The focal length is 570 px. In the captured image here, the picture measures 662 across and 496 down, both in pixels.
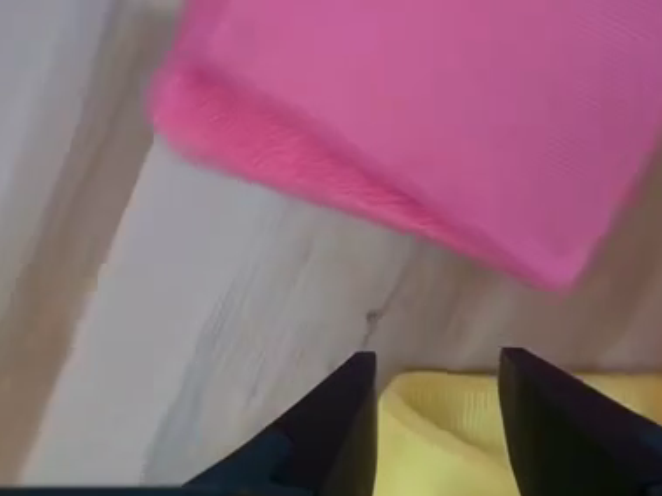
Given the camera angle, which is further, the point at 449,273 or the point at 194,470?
the point at 194,470

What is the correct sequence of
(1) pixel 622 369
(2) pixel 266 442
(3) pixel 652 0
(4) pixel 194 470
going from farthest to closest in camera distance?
(4) pixel 194 470 > (1) pixel 622 369 > (3) pixel 652 0 > (2) pixel 266 442

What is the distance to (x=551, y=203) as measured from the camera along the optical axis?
0.178 meters

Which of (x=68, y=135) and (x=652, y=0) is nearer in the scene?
(x=652, y=0)

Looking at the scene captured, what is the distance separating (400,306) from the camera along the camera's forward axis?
0.198m

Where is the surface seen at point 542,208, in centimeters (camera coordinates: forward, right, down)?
(17.8, 6.8, -1.3)

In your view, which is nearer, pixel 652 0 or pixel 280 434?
pixel 280 434

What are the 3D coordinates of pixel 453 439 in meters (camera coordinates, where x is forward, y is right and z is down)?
(0.192, 0.043, 0.067)

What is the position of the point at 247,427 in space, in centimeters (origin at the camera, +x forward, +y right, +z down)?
(21.7, -3.2, 6.9)

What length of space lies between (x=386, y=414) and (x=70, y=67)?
161mm

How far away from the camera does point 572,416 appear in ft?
0.233

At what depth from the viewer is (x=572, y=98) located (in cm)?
17.3

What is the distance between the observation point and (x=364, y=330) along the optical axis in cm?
20.2

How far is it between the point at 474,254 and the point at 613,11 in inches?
3.37

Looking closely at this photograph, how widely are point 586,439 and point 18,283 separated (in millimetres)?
217

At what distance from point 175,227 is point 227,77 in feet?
0.182

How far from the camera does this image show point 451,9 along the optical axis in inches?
6.98

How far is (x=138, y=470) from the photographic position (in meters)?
0.229

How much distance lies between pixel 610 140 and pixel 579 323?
62 mm

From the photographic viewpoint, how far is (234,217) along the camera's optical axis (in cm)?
20.4

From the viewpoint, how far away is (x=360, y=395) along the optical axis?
8.3 centimetres

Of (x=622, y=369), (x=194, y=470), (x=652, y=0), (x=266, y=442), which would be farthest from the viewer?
(x=194, y=470)

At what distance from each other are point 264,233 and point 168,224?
0.035 metres
